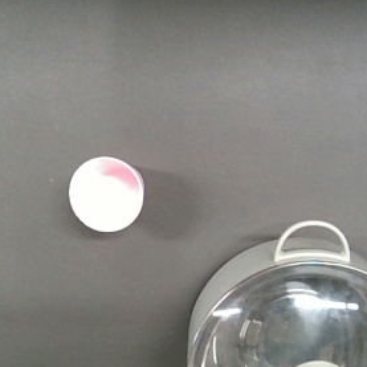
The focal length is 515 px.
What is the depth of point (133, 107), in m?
0.594
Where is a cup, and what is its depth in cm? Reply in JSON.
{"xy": [107, 192], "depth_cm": 54.5}
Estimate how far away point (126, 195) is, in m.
0.545
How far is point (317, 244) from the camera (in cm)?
52.2
